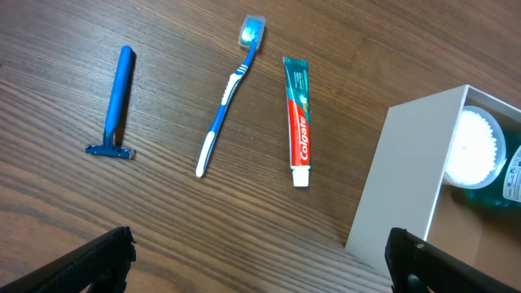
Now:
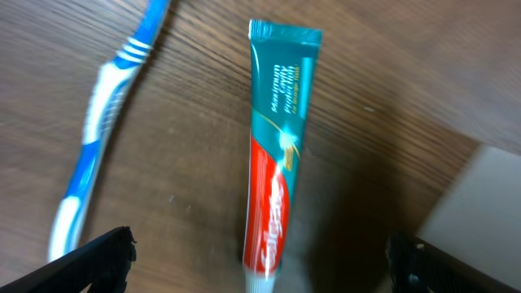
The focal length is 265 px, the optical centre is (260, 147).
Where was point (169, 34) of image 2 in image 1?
[252, 65]
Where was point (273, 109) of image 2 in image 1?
[296, 87]
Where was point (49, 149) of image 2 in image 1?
[200, 114]
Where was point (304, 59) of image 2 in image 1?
[304, 70]
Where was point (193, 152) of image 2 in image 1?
[261, 113]
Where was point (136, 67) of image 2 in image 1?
[241, 76]
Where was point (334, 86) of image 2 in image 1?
[317, 83]
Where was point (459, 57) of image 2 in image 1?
[363, 69]
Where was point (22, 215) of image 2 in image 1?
[182, 148]
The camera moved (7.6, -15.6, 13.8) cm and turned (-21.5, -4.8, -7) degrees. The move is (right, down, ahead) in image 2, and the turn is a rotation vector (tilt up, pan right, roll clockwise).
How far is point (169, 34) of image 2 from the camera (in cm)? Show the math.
Match in image 1: (252, 65)
Lens distortion: small
With the camera's turn undone = (252, 65) rotated by (21.5, 4.8, 7) degrees = (295, -64)
Parallax in x = 295 - 169 = 126 px
Pixels from centre = 295 - 260 = 35 px
Depth = (focal length * move right - pixels from centre * move ahead) / parallax = (265 * 7.6 - 35 * 13.8) / 126 = (2014 - 483) / 126 = 1531 / 126 = 12.2 cm
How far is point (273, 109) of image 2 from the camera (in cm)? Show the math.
Match in image 1: (296, 87)
Lens distortion: small
With the camera's turn undone = (296, 87) rotated by (21.5, 4.8, 7) degrees = (343, -28)
Parallax in y = -28 - 109 = -137 px
Pixels from centre = -28 - 147 = -175 px
Depth = (focal length * move down - pixels from centre * move ahead) / parallax = (265 * (-15.6) - (-175) * 13.8) / (-137) = (-4134 - (-2415)) / (-137) = -1719 / (-137) = 12.5 cm
